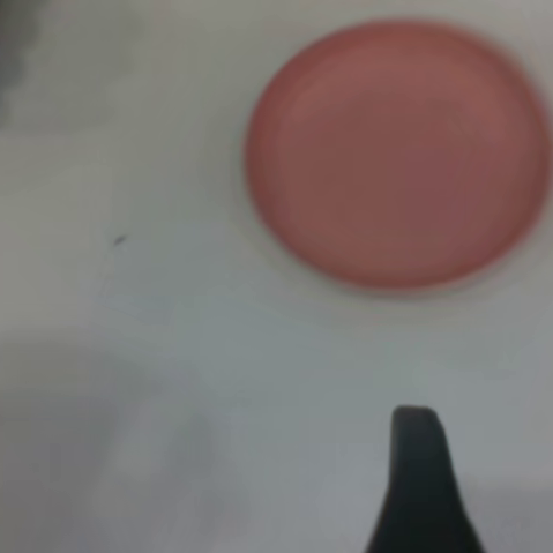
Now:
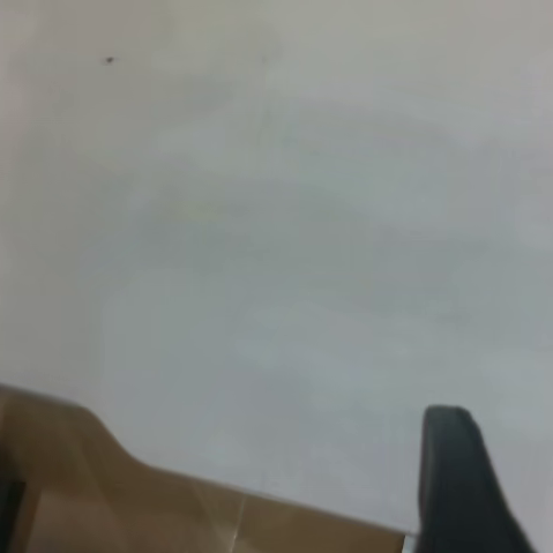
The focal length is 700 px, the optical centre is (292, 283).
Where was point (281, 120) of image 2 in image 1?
[299, 285]
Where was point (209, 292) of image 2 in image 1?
[240, 500]
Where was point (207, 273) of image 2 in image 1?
[235, 476]
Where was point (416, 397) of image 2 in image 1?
out of view
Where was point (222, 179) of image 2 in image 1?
[242, 362]
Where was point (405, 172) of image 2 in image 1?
[441, 337]
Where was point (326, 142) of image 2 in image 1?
[350, 307]
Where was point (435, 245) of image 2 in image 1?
[482, 426]
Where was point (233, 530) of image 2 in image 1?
out of view
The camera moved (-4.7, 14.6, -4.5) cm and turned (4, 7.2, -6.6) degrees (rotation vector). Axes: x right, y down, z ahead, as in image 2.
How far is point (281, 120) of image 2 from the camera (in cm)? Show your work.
Match in image 1: (299, 285)
Lens distortion: small
With the camera's turn undone = (299, 285) rotated by (-4, -7.2, 6.6) degrees = (208, 330)
Parallax in y = 330 − 120 = 210 px
Pixels from centre = 330 − 283 = 47 px
Depth = (focal length × move down − pixels from centre × move ahead) ÷ parallax = (700 × 14.6 − 47 × (-4.5)) ÷ 210 = (10220 − (-211.5)) ÷ 210 = 10431.5 ÷ 210 = 49.7 cm
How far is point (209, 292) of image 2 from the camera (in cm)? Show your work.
Match in image 1: (240, 500)
Lens distortion: small
With the camera's turn undone = (240, 500) rotated by (-4, -7.2, 6.6) degrees = (119, 547)
Parallax in y = 547 − 292 = 255 px
Pixels from centre = 547 − 283 = 264 px
Depth = (focal length × move down − pixels from centre × move ahead) ÷ parallax = (700 × 14.6 − 264 × (-4.5)) ÷ 255 = (10220 − (-1188)) ÷ 255 = 11408 ÷ 255 = 44.7 cm
